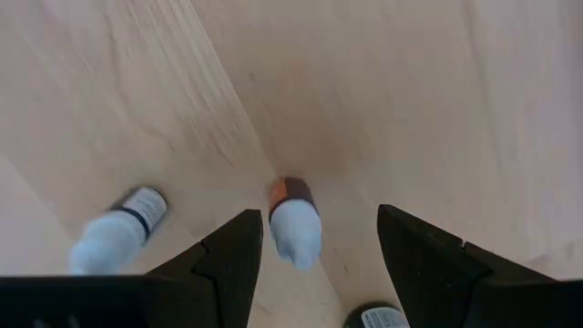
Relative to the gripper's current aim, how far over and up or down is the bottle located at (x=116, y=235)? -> left 0.07 meters and down 0.00 meters
